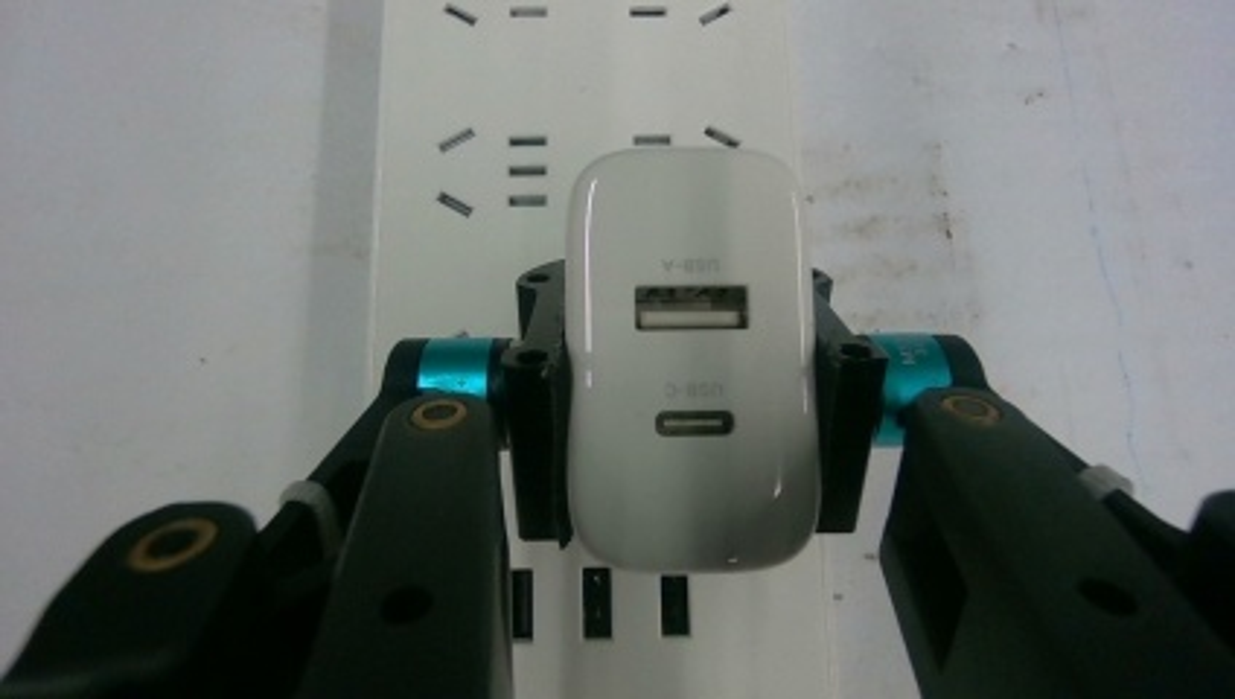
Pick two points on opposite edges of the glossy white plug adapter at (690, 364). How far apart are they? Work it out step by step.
True size ~ 6.0 cm
Endpoints: (687, 149), (694, 568)
Apparent size = sqrt((694 - 687)**2 + (568 - 149)**2) = 419 px
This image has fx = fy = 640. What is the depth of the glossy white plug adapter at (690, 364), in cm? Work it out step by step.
Distance = focal length * true size / apparent size = 640 * 6.0 / 419 = 9.2 cm
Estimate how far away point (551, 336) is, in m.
0.091
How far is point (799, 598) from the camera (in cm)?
11.5
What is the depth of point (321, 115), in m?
0.159
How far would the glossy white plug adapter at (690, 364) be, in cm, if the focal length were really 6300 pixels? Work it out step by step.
Distance = focal length * true size / apparent size = 6300 * 6.0 / 419 = 90.2 cm
